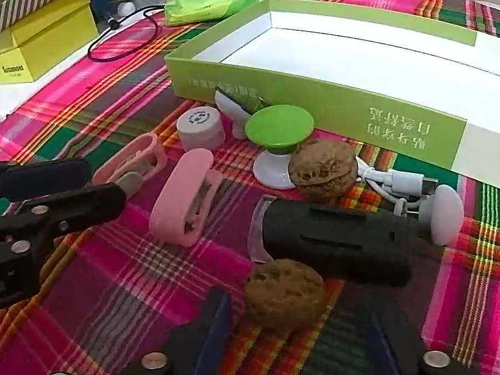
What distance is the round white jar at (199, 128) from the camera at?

18.2 centimeters

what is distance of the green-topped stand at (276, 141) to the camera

15.1 centimeters

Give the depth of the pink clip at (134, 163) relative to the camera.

17.2 centimeters

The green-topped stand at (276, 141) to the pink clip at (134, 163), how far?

8.4 centimeters

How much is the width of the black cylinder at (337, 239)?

2.7 centimeters

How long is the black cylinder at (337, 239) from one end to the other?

5.9 centimeters

